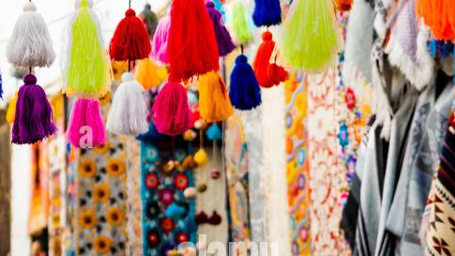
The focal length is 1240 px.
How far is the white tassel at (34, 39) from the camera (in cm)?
448.8
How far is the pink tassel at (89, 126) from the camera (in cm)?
591.4
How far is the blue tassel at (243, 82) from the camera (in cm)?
525.4
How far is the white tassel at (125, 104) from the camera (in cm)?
563.7
